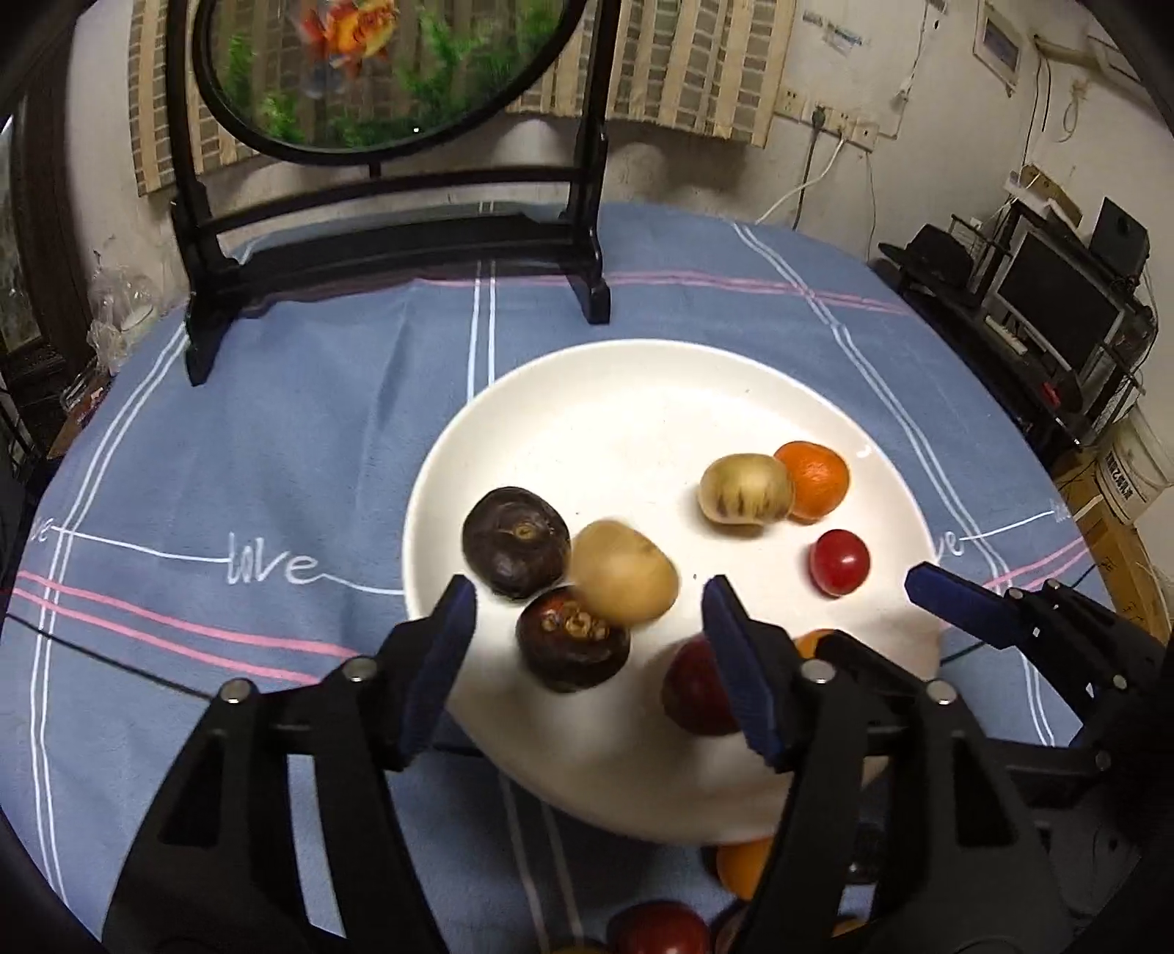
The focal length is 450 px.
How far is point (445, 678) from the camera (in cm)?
8.9
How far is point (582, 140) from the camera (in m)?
0.289
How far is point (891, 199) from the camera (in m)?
0.905
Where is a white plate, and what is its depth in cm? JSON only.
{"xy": [613, 428], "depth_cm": 24.5}
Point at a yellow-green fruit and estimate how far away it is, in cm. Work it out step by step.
Pixel: (743, 488)
Opposite edges: (745, 453), (745, 524)
Apparent size = 524 - 453 = 71 px
Real size ≈ 3.1 cm
Distance from the camera = focal length · real size / apparent size = 450 · 3.1 / 71 = 19.6 cm
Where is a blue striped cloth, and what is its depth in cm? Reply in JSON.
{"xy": [218, 531], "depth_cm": 17.8}
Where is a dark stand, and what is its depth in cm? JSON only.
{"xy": [226, 286], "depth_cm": 27.6}
